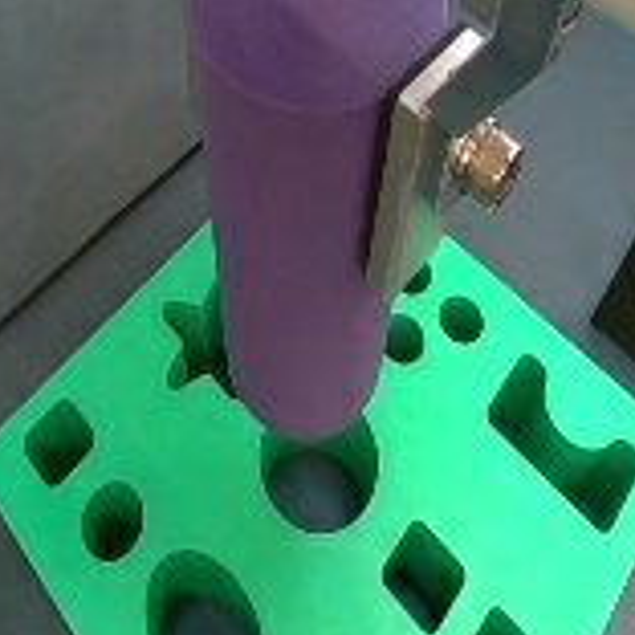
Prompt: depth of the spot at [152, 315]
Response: 30.8 cm

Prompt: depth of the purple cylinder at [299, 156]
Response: 11.2 cm

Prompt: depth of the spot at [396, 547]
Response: 27.3 cm

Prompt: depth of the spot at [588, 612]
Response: 26.2 cm

